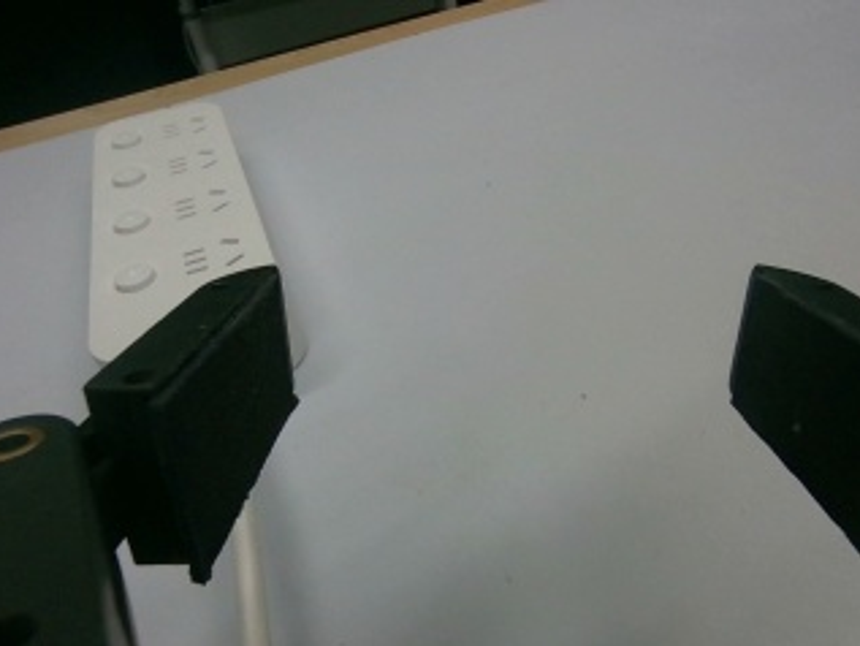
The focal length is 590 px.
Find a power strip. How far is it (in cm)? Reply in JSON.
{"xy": [177, 232], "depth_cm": 24.3}
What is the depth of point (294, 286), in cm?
27.0
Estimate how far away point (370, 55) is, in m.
0.474
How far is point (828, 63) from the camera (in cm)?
41.4
